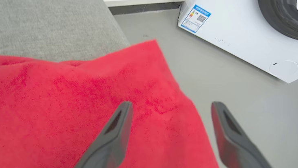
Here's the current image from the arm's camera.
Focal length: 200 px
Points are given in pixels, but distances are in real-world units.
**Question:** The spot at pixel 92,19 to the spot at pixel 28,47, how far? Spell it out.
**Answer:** Eight centimetres.

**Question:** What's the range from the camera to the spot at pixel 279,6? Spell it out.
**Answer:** Fifty-five centimetres.

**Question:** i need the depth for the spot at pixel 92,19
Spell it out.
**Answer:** Twenty-four centimetres.

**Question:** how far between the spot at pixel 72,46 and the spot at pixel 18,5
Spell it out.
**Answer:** Six centimetres.

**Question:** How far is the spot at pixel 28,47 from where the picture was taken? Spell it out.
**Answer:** Eighteen centimetres.

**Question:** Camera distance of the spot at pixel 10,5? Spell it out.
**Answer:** Twenty centimetres.

